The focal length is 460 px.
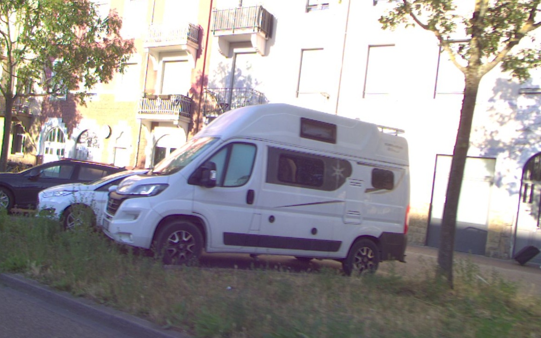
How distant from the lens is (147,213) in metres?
6.36

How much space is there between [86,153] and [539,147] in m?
20.6

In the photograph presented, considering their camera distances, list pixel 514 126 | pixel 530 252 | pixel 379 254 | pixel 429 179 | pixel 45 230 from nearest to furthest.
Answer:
pixel 45 230 < pixel 379 254 < pixel 530 252 < pixel 514 126 < pixel 429 179

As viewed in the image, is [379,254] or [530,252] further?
[530,252]

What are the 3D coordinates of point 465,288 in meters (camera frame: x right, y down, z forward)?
(3.04, 1.81, 7.34)

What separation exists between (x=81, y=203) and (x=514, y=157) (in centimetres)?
1298

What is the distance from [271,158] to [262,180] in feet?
1.31

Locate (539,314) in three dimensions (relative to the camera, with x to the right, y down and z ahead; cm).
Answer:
(381, 200, 676)

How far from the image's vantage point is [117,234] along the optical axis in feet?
20.9

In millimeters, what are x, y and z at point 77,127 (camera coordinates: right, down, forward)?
(-10697, -2210, 24470)

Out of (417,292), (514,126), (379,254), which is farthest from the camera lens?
(514,126)

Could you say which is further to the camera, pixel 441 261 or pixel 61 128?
pixel 61 128

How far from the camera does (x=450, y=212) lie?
7.41 m

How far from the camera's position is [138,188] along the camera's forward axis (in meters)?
6.49

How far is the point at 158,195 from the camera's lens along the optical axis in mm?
6426

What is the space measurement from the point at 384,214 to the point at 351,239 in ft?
2.84

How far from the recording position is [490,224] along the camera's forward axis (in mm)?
14859

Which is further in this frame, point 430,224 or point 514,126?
point 430,224

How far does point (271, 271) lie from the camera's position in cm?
685

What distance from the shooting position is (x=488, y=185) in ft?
50.1

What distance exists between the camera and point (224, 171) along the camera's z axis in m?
6.85

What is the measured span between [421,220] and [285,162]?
32.4 ft

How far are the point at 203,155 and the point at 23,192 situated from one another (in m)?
5.93
